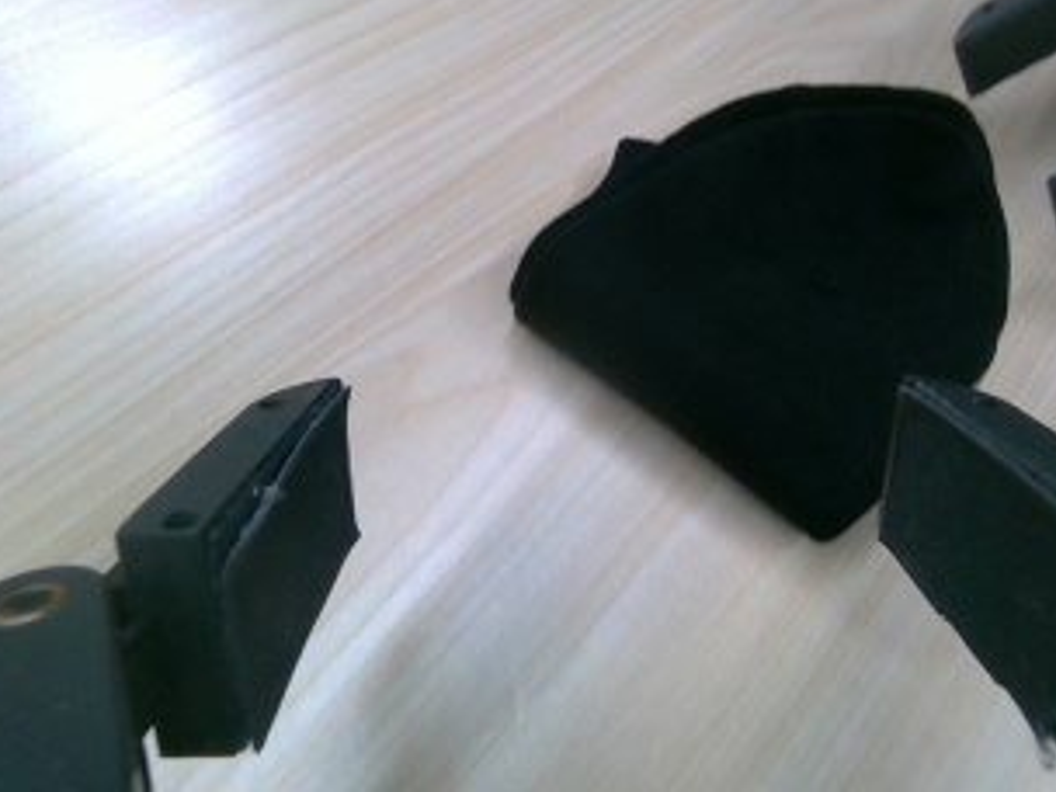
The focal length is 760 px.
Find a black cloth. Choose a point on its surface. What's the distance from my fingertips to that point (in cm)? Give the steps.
Where the fingertips would meet: pixel (610, 425), depth ≈ 11.4 cm
Black cloth: pixel (772, 272), depth ≈ 16.5 cm
Forward = object depth - fingertip depth = 16.5 - 11.4 = 5.1 cm
Right of the fingertips ≈ 4.0 cm
Down from the fingertips ≈ -3.0 cm
Straight-line distance = sqrt(forward^2 + right^2 + down^2) = sqrt(5.1^2 + 4.0^2 + (-3.0)^2) = 7.1 cm
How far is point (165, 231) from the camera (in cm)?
18.5
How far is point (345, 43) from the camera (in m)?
0.228
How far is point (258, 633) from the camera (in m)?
0.072
